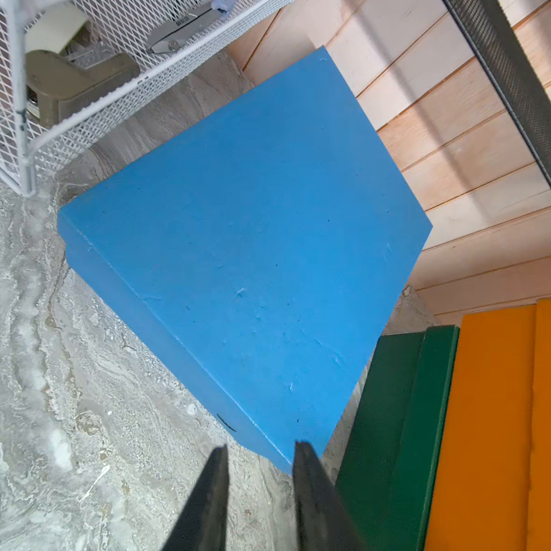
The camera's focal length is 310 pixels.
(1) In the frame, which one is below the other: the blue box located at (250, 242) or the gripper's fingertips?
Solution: the gripper's fingertips
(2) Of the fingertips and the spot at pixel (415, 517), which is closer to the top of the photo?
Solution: the fingertips
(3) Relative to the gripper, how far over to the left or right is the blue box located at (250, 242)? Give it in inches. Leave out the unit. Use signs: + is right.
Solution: -0.4
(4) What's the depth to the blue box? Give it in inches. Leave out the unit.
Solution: 9.7
